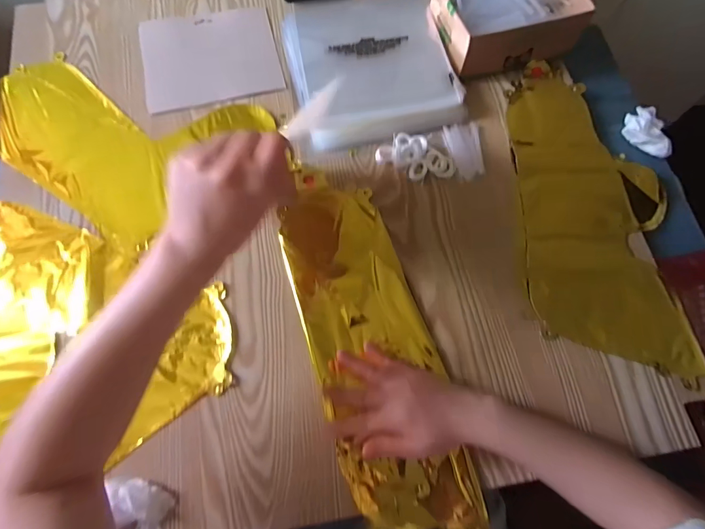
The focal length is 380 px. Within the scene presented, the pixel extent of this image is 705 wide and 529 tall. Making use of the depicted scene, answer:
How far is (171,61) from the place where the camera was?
57.3 centimetres

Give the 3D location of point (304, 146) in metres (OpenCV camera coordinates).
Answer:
(-0.066, -0.159, 0.515)

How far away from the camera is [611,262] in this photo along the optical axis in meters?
0.467

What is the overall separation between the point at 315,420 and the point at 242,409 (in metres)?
0.081

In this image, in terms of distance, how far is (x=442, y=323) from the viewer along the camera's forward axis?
43.9cm

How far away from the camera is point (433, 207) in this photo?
0.491 m

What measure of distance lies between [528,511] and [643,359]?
337 millimetres

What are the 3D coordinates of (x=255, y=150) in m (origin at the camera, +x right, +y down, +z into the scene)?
(-0.067, -0.079, 0.265)

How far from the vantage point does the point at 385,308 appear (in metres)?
0.444

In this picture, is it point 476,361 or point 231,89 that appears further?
point 231,89

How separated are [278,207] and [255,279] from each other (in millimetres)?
98

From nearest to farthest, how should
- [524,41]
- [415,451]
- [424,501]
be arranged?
[415,451] < [424,501] < [524,41]

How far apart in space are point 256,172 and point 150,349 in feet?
0.518

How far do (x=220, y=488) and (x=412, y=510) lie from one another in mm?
197

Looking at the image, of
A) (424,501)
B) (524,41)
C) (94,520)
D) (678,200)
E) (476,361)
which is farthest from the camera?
(678,200)

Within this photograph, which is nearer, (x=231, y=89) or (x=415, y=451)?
(x=415, y=451)

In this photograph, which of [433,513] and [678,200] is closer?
[433,513]

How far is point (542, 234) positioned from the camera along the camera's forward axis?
18.75 inches

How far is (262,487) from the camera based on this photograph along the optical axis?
0.382 metres

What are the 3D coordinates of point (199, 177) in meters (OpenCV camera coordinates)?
(-0.102, -0.058, 0.254)

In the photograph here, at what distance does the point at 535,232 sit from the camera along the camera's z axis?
478mm

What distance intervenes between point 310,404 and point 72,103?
0.533m

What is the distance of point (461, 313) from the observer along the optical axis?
0.444 m
